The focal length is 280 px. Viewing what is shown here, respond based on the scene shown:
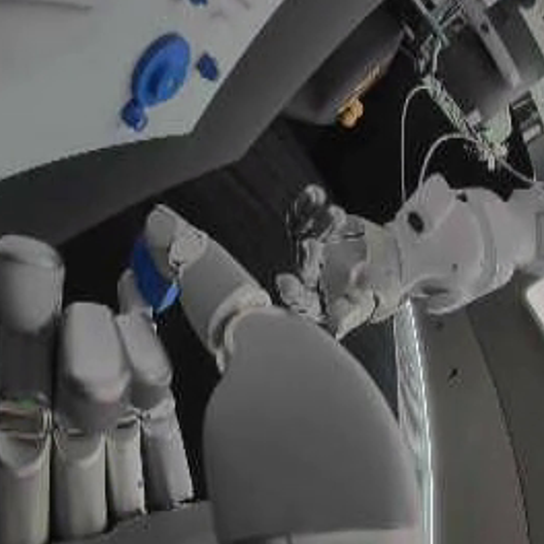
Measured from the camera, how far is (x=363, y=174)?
8.908 feet

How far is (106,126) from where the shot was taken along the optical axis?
0.693 feet

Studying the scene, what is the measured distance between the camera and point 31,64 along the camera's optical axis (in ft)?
0.349

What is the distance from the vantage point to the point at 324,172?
2722mm

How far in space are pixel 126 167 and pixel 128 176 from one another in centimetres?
2.2

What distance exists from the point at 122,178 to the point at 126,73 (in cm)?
15.5

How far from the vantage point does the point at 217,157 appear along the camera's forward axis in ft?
1.979

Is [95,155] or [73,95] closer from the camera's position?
[73,95]

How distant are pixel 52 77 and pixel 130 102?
9.2cm

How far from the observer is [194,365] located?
724 millimetres

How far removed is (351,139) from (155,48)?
274.6 centimetres

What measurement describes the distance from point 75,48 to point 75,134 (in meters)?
0.071

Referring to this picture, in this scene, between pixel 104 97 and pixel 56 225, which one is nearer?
pixel 104 97

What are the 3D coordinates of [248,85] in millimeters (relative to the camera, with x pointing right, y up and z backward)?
(-26, 246, -436)

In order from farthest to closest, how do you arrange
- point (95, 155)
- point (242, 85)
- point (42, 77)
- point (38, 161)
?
1. point (242, 85)
2. point (95, 155)
3. point (38, 161)
4. point (42, 77)

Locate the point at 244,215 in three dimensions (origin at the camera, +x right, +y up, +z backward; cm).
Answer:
(-12.1, 20.7, -127.9)

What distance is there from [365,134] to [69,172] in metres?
2.813

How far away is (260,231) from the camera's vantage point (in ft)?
4.349

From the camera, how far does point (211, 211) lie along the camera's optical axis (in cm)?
109.3

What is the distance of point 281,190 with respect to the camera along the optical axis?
68.15 inches

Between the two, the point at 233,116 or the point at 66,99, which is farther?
the point at 233,116

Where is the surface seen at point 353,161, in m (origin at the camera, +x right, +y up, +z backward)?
(0.809, 0.860, -2.702)

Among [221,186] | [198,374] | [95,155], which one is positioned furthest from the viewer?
[221,186]
